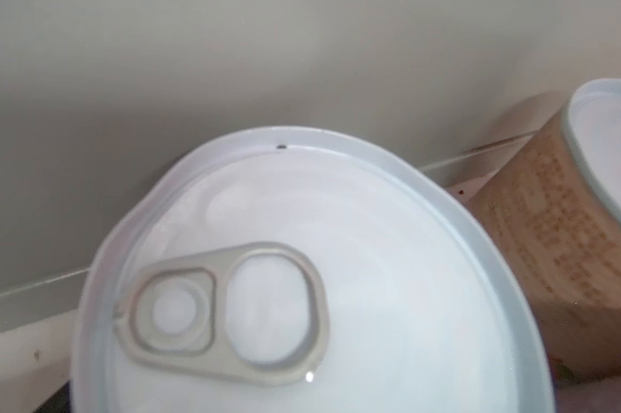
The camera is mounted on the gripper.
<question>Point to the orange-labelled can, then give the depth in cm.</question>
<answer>(582, 248), 9.2 cm</answer>
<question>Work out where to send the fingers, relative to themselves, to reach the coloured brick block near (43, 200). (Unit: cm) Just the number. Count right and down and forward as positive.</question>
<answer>No coloured brick block in this image.</answer>
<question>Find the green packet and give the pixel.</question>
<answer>No green packet visible.</answer>
